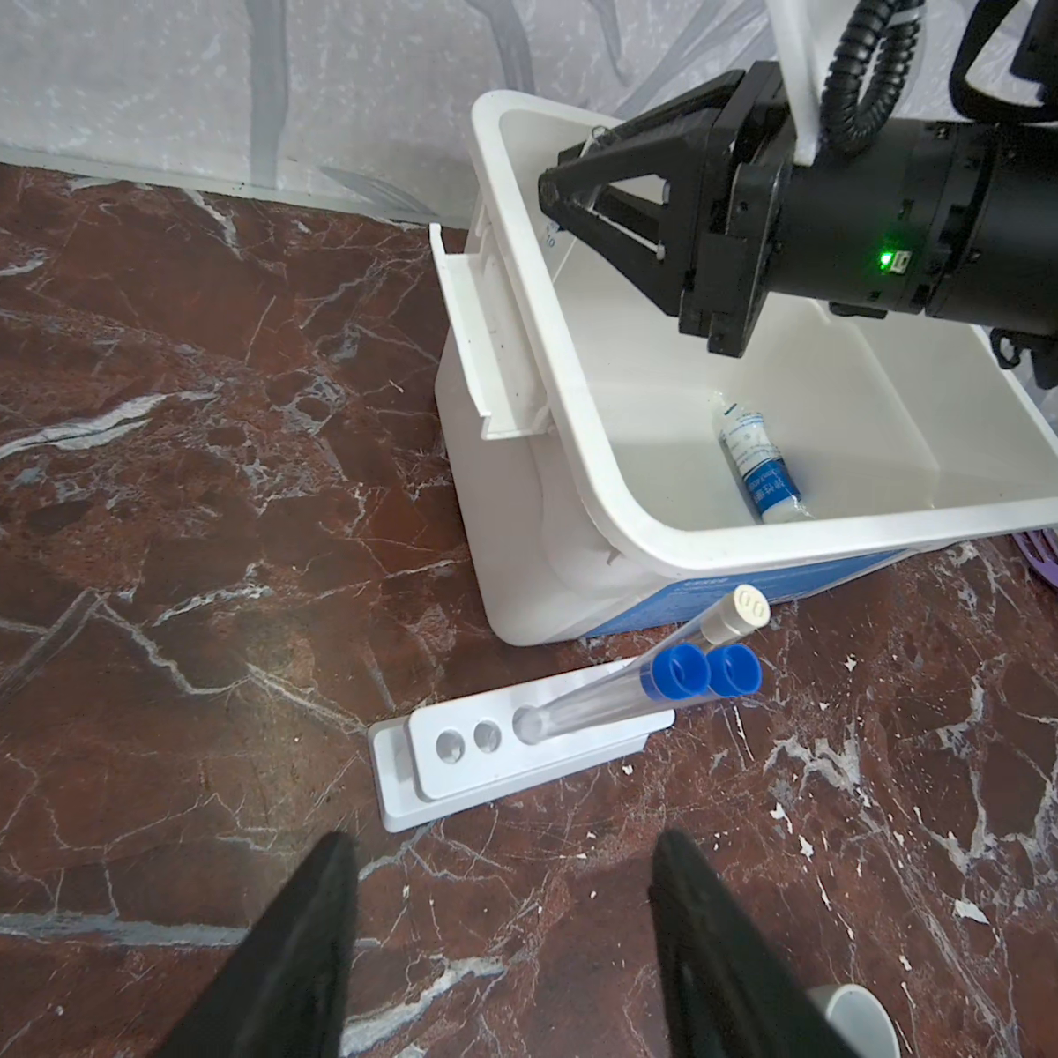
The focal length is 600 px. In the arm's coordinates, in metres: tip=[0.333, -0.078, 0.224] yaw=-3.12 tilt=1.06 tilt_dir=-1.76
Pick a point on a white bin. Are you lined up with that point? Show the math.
White bin: pixel (617, 531)
Where the gripper would land, going straight down: (334, 904)
Gap right in the picture ≈ 0.056 m
Gap up in the picture ≈ 0.093 m
Picture right, in the arm's axes = (cos(yaw), sin(yaw)) = (cos(-3.12), sin(-3.12)) = (-1.000, -0.022)
Picture up, in the arm's axes = (-sin(yaw), cos(yaw)) = (0.022, -1.000)
Move = gap right × picture right + gap up × picture up = 0.056 × (-1.000, -0.022) + 0.093 × (0.022, -1.000) = (-0.054, -0.094) m
Goal = tip + move = (0.333, -0.078) + (-0.054, -0.094) = (0.279, -0.172) m
Length of the move = √((-0.054)² + (-0.094)²) = 0.108 m
Lined up (within 0.02 m)? 0.108 ≥ 0.02, so no
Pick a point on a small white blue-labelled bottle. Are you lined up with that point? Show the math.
Small white blue-labelled bottle: pixel (752, 450)
Where the gripper would land, going straight down: (334, 904)
Gap right in the picture ≈ 0.280 m
Gap up in the picture ≈ 0.288 m
Picture right, in the arm's axes = (cos(yaw), sin(yaw)) = (cos(-3.12), sin(-3.12)) = (-1.000, -0.022)
Picture up, in the arm's axes = (-sin(yaw), cos(yaw)) = (0.022, -1.000)
Move = gap right × picture right + gap up × picture up = 0.280 × (-1.000, -0.022) + 0.288 × (0.022, -1.000) = (-0.274, -0.294) m
Goal = tip + move = (0.333, -0.078) + (-0.274, -0.294) = (0.059, -0.372) m
Length of the move = √((-0.274)² + (-0.294)²) = 0.402 m
Lined up (within 0.02 m)? 0.402 ≥ 0.02, so no
